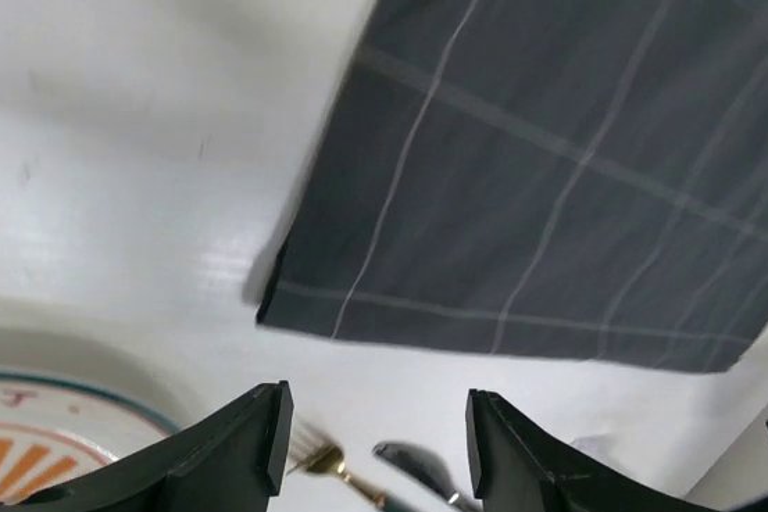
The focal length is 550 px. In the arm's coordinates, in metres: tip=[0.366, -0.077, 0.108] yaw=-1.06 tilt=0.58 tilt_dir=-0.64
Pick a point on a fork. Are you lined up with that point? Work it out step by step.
Fork: at (315, 454)
Spot straight below the gripper: (262, 255)
Gap right in the picture ≈ 0.013 m
Gap up in the picture ≈ -0.131 m
Picture right, in the arm's axes = (cos(yaw), sin(yaw)) = (cos(-1.06), sin(-1.06)) = (0.489, -0.872)
Picture up, in the arm's axes = (-sin(yaw), cos(yaw)) = (0.872, 0.489)
Move = gap right × picture right + gap up × picture up = 0.013 × (0.489, -0.872) + (-0.131) × (0.872, 0.489) = (-0.108, -0.075) m
Goal = tip + move = (0.366, -0.077) + (-0.108, -0.075) = (0.258, -0.152) m
Length of the move = √((-0.108)² + (-0.075)²) = 0.131 m
Lined up (within 0.02 m)? 0.131 ≥ 0.02, so no
